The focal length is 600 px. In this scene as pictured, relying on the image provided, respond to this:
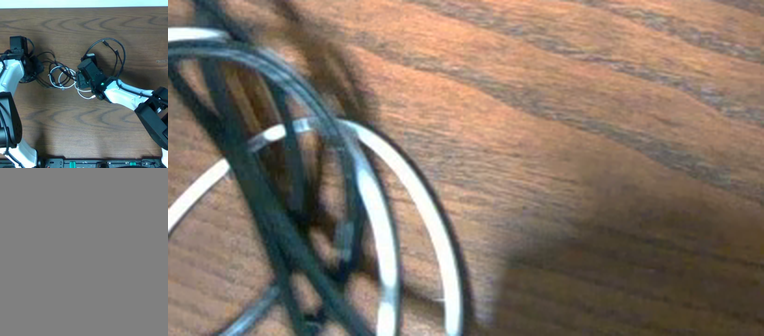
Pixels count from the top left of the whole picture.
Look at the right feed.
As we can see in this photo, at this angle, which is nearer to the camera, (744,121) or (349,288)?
(744,121)

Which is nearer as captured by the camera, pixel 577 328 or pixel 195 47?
pixel 577 328

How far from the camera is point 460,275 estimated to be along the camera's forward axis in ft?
0.426

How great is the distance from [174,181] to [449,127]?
7.4 centimetres

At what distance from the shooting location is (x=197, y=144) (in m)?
0.165

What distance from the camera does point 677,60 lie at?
0.121m

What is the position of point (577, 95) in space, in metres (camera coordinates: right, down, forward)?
(0.024, -0.016, 0.128)

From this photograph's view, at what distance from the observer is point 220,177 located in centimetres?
16.0

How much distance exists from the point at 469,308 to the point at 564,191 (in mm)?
32

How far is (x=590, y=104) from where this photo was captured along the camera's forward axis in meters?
0.127

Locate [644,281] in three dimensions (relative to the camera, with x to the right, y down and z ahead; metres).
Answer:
(0.035, 0.022, 0.114)

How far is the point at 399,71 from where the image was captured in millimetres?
147

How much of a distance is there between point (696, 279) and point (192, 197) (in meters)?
0.122

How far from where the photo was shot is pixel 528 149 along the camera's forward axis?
0.130m

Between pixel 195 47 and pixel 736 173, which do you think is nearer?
pixel 736 173

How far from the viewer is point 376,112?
0.481ft

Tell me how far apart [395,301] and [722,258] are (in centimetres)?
7.0
